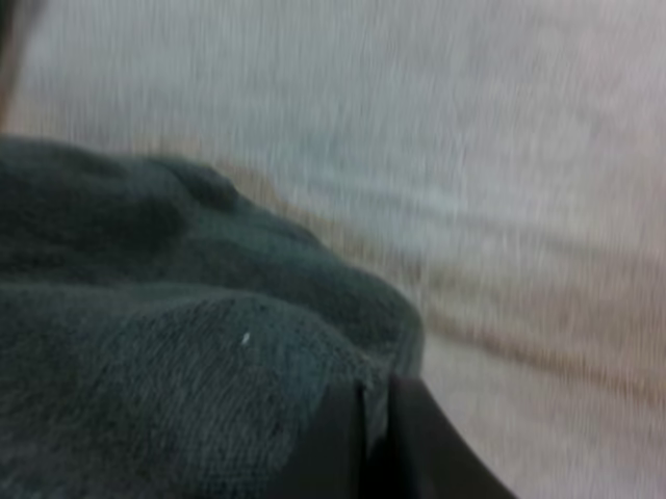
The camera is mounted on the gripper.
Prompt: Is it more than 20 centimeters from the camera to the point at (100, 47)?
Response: Yes

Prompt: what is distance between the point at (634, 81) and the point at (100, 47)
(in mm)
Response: It's about 370 millimeters.

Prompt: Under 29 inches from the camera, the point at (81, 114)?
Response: Yes

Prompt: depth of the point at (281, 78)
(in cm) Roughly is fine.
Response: I'd say 44 centimeters.

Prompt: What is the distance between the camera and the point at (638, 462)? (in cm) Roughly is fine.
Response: That's 37 centimeters.

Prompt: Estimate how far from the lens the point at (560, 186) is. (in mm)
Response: Somewhere near 392 millimeters.

